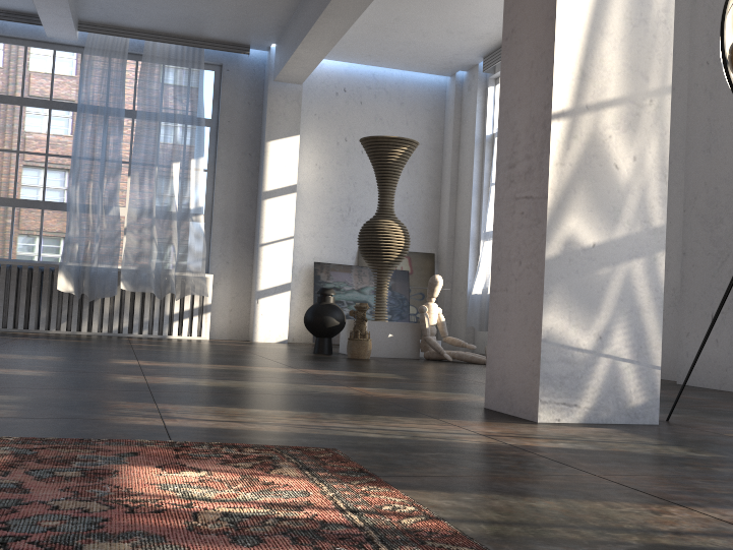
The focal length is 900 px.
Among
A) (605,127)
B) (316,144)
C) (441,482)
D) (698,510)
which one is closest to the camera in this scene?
(698,510)

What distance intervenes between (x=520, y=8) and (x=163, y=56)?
866 centimetres

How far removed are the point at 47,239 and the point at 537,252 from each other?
9.19m

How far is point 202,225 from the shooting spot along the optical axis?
11.8 metres

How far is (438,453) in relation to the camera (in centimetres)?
272

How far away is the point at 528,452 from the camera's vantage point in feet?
9.30

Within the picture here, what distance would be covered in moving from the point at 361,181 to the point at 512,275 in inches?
350

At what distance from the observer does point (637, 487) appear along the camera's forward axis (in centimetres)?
230

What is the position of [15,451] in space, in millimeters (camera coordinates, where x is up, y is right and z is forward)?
(-439, -868, 2272)

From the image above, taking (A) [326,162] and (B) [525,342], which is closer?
(B) [525,342]

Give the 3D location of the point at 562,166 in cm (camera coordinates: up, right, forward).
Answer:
(46, 84, 381)

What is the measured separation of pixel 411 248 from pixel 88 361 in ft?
23.9

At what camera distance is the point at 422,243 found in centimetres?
1306

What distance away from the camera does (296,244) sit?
1256 centimetres

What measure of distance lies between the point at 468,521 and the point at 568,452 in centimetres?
115

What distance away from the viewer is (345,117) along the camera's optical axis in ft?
42.0

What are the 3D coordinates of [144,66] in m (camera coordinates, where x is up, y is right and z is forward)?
(2.71, -2.88, 11.82)

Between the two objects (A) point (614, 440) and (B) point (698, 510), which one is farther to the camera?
(A) point (614, 440)

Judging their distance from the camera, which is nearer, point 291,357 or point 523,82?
point 523,82

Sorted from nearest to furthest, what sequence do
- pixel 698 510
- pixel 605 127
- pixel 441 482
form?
pixel 698 510, pixel 441 482, pixel 605 127

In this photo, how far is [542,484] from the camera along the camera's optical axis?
2281 millimetres

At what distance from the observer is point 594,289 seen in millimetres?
3835

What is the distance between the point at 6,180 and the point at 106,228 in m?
1.40
